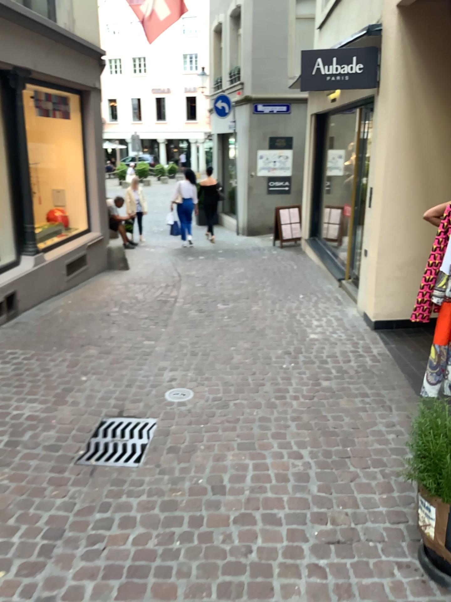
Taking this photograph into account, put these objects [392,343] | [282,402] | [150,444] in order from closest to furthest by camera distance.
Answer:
[150,444], [282,402], [392,343]

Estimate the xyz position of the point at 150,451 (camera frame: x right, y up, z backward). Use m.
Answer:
(-0.43, -0.91, -2.93)

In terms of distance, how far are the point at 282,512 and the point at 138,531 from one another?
2.16 feet

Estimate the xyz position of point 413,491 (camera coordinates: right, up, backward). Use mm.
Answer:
(826, -861, -2217)

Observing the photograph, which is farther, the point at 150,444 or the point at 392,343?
the point at 392,343

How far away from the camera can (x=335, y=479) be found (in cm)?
260

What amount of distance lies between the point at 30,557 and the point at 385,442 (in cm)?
194

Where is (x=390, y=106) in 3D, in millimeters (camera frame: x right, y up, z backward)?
(1448, 1649, -4441)

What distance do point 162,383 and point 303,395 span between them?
3.47 ft

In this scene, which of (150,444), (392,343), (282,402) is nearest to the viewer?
(150,444)

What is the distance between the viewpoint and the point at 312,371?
3979 millimetres

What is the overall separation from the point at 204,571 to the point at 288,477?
76 cm

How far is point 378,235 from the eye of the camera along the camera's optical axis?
472cm

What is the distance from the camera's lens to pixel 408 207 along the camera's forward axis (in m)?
4.65

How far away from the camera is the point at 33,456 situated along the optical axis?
286cm

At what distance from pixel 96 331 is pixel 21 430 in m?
1.89

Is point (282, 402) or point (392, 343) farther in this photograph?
point (392, 343)

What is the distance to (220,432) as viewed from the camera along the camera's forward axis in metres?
3.10

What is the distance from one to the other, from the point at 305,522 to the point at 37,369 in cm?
256

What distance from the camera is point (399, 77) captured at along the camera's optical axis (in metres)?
4.38

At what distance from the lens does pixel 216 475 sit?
2666mm

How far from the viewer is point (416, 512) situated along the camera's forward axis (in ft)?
7.02
